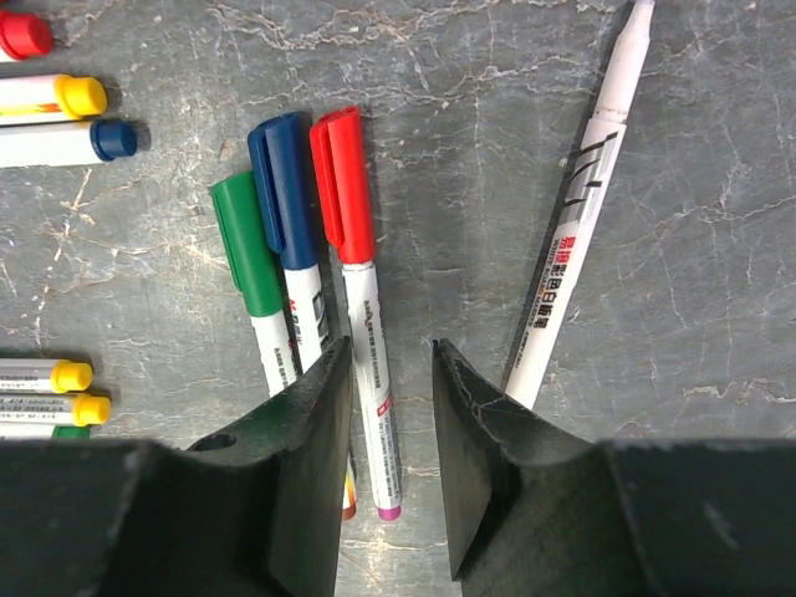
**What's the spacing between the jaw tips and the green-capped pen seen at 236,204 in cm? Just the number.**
6.2

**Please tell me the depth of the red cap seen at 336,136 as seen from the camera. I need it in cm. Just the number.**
12.3

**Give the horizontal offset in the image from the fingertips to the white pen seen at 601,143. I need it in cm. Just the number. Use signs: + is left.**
-5.7

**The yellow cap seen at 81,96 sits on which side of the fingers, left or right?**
left

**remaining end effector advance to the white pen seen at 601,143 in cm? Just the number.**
3.3

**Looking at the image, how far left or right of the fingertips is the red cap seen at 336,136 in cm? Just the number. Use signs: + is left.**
1.4

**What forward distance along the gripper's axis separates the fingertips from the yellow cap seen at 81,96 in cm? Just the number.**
3.4

